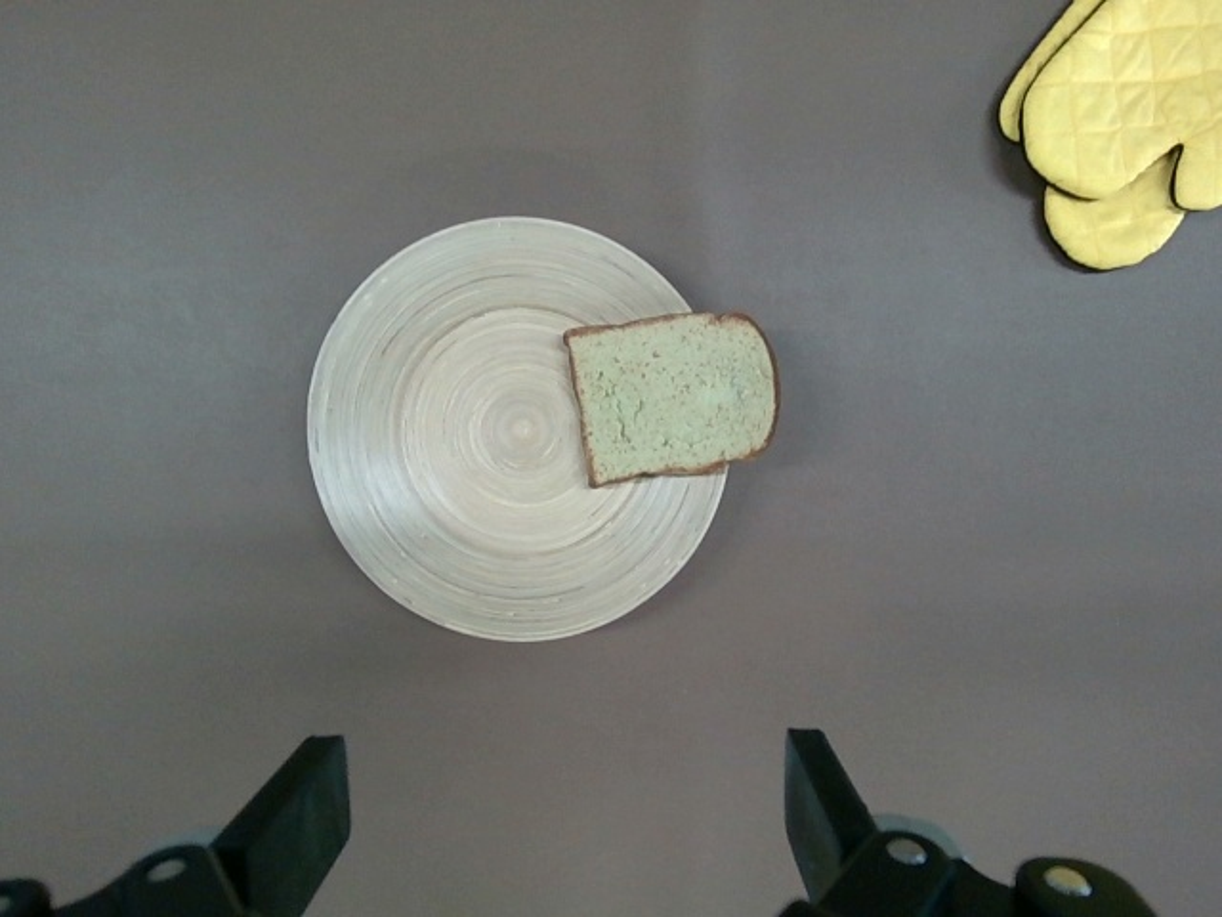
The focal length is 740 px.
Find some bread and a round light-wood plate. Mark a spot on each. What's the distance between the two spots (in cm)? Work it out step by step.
Bread: pixel (673, 396), depth ≈ 51.5 cm
Round light-wood plate: pixel (451, 451), depth ≈ 55.9 cm
Gap across the image ≈ 16.8 cm
Depth gap = 55.9 − 51.5 = 4.4 cm
Straight-line distance = √(gap across the image² + depth gap²) = √(16.8² + 4.4²) = 17.4 cm
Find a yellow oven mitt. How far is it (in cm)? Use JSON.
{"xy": [1117, 115], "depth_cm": 51.5}
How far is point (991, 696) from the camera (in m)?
0.586
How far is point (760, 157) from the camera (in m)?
0.550
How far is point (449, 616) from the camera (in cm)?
54.9
